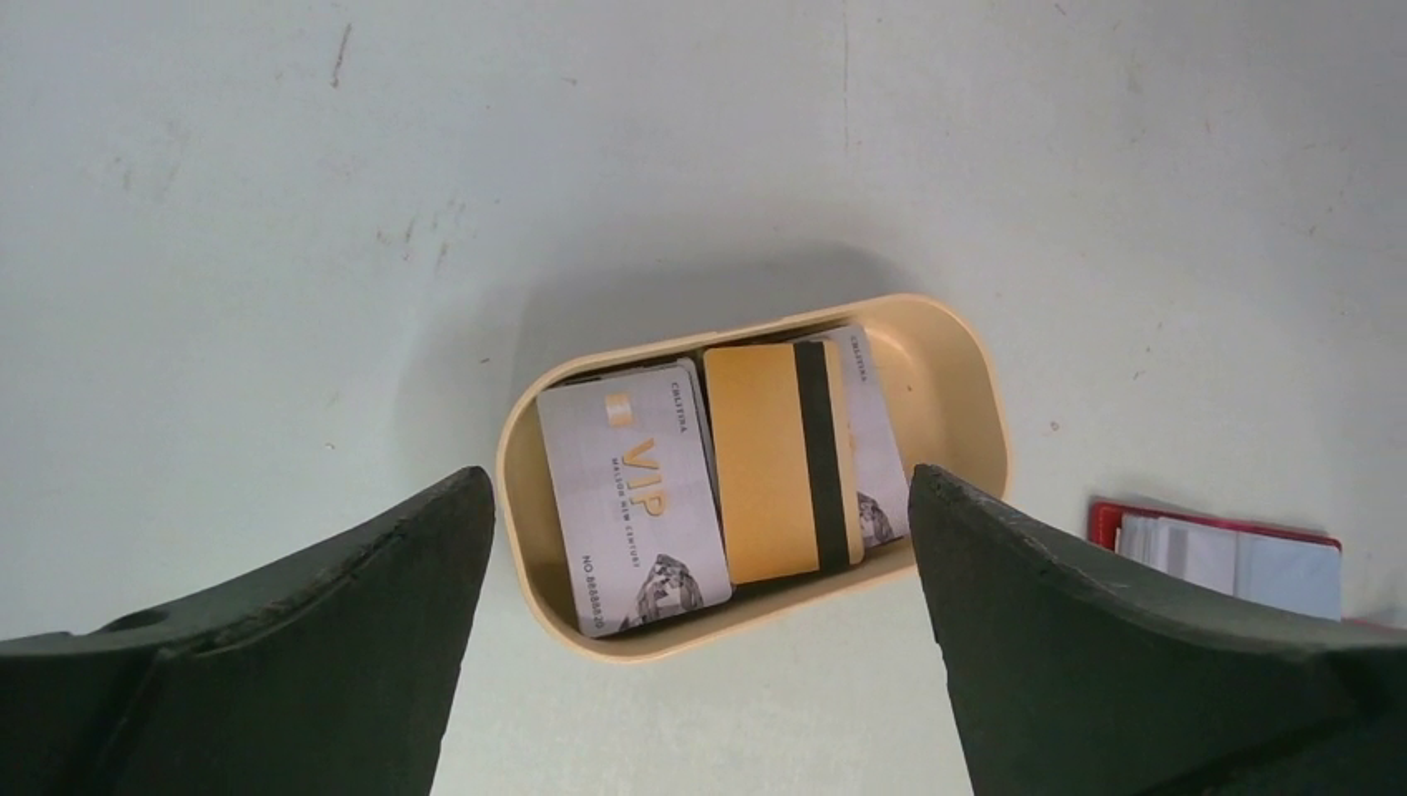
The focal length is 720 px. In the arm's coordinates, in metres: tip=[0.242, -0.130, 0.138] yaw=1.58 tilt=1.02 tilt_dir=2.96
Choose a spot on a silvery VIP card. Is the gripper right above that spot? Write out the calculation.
Silvery VIP card: pixel (623, 435)
Where the gripper would land: (615, 484)
Error right in the picture ≈ 0.002 m
Error up in the picture ≈ 0.017 m
Picture right, in the arm's axes = (cos(yaw), sin(yaw)) = (cos(1.58), sin(1.58)) = (-0.009, 1.000)
Picture up, in the arm's axes = (-sin(yaw), cos(yaw)) = (-1.000, -0.009)
Move = error right · picture right + error up · picture up = 0.002 · (-0.009, 1.000) + 0.017 · (-1.000, -0.009) = (-0.017, 0.002) m
Goal = tip + move = (0.242, -0.130) + (-0.017, 0.002) = (0.225, -0.128) m
Distance to move = √((-0.017)² + 0.002²) = 0.017 m
Lined up (within 0.02 m)? 0.017 < 0.02, so yes
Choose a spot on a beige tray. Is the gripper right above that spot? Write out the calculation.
Beige tray: pixel (934, 368)
Where the gripper would land: (615, 484)
Error right in the picture ≈ 0.137 m
Error up in the picture ≈ 0.048 m
Picture right, in the arm's axes = (cos(yaw), sin(yaw)) = (cos(1.58), sin(1.58)) = (-0.009, 1.000)
Picture up, in the arm's axes = (-sin(yaw), cos(yaw)) = (-1.000, -0.009)
Move = error right · picture right + error up · picture up = 0.137 · (-0.009, 1.000) + 0.048 · (-1.000, -0.009) = (-0.049, 0.137) m
Goal = tip + move = (0.242, -0.130) + (-0.049, 0.137) = (0.193, 0.007) m
Distance to move = √((-0.049)² + 0.137²) = 0.145 m
Lined up (within 0.02 m)? 0.145 ≥ 0.02, so no
